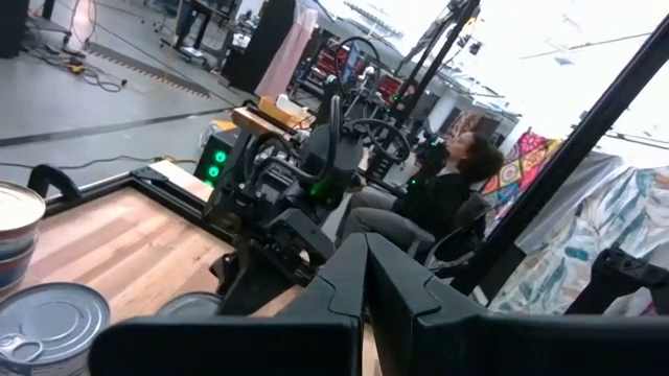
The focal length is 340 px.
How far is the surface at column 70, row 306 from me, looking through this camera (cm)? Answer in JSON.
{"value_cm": 31.4}

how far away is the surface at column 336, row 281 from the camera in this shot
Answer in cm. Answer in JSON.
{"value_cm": 7.1}

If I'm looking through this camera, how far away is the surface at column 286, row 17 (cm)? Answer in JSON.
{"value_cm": 506.8}

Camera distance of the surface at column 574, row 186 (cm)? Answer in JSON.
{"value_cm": 294.1}

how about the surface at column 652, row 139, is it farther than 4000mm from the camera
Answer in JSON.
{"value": false}

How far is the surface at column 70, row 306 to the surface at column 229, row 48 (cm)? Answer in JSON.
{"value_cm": 556.9}

